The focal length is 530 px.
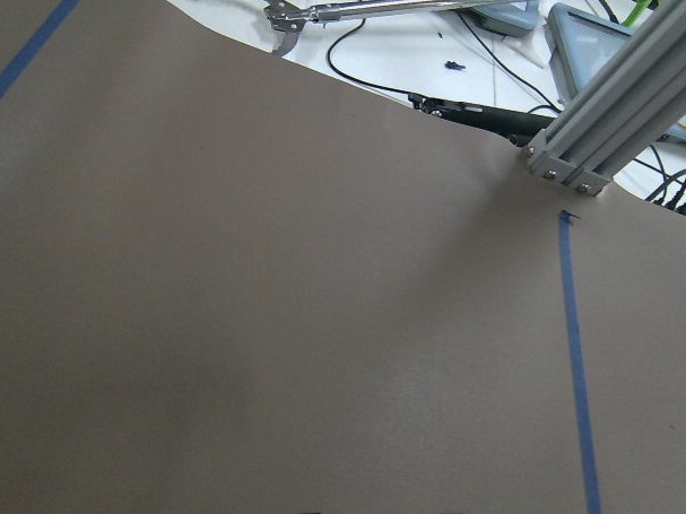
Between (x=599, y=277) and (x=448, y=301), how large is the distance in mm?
144

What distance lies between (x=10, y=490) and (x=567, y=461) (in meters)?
0.29

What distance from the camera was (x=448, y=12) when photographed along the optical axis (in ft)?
2.45

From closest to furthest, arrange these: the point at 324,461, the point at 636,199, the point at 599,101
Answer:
1. the point at 324,461
2. the point at 599,101
3. the point at 636,199

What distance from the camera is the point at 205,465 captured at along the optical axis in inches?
9.60

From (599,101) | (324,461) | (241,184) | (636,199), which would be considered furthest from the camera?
(636,199)

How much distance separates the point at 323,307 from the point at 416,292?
0.07 m

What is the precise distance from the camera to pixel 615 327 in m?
0.38

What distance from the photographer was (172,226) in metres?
0.30

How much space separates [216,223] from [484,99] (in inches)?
18.54

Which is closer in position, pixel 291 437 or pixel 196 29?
pixel 291 437

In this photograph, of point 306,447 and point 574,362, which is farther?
point 574,362

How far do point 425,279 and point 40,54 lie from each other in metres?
0.29

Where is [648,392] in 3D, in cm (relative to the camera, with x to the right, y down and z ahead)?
(21.0, 9.3, 35.9)

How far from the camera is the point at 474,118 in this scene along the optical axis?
1.747 feet

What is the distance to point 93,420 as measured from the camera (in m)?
0.24

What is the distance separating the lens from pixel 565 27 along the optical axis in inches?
31.03

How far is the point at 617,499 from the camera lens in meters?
0.30

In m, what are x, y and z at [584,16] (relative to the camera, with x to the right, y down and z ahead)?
(0.379, -0.377, 0.821)

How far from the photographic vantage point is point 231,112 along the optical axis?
365 mm

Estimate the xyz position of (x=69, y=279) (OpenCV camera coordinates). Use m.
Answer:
(-0.139, 0.012, 0.269)

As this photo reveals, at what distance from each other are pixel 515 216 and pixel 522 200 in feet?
0.07
